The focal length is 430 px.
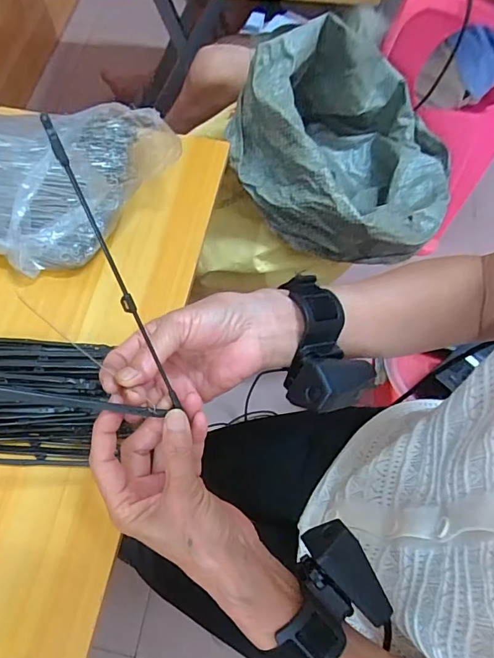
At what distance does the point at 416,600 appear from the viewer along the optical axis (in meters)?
0.284

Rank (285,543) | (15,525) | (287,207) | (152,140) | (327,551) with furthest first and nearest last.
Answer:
(287,207) > (152,140) > (285,543) > (15,525) > (327,551)

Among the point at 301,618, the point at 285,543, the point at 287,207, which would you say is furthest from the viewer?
the point at 287,207

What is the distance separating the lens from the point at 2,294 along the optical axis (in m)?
0.423

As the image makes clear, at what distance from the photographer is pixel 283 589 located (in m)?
0.237

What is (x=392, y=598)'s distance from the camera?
0.985ft

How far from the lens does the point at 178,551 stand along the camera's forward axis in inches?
8.70

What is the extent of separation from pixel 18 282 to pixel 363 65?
0.602 metres

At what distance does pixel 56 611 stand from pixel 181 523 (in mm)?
156

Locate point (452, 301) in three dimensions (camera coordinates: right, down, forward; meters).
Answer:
(0.145, -0.009, 0.369)

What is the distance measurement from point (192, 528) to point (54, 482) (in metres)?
0.172

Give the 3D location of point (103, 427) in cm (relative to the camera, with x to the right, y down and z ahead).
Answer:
(-9.0, 6.2, 24.4)

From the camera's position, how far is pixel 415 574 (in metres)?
0.301

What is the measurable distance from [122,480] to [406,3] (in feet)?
2.707

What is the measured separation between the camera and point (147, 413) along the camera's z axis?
254 mm

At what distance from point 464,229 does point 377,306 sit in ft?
4.987

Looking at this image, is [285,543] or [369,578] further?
[285,543]

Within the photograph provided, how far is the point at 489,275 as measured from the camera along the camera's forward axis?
381 mm

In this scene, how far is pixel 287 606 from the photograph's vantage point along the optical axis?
228 mm

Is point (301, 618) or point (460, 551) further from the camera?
point (460, 551)

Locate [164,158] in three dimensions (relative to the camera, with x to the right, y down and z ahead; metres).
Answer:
(-0.094, -0.162, 0.494)

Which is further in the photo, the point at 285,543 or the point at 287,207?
the point at 287,207

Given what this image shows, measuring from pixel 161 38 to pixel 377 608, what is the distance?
180.0 cm
